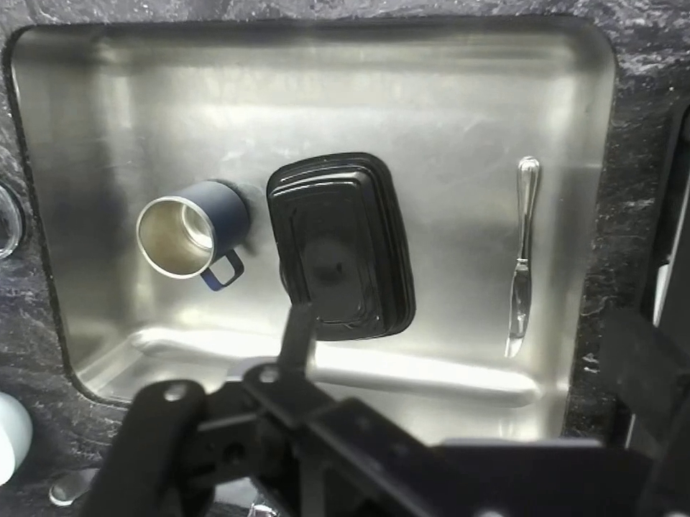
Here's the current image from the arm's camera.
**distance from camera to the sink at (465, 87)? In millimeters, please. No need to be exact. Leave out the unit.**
531

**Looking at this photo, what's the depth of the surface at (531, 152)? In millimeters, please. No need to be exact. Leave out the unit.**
534

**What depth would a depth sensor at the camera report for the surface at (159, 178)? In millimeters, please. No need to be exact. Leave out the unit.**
655

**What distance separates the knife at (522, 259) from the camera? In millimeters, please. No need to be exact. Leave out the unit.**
569

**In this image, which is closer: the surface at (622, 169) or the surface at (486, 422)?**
surface at (622, 169)

